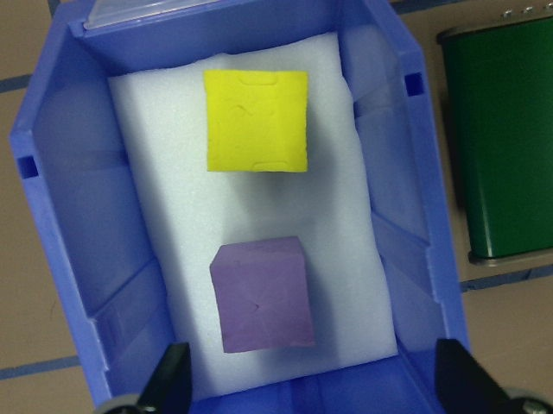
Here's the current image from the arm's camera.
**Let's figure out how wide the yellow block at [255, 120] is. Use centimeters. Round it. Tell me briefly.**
Around 6 cm, I'd say.

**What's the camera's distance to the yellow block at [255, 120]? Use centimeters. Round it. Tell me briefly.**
Maybe 24 cm.

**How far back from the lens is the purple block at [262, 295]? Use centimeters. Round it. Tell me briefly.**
Around 25 cm.

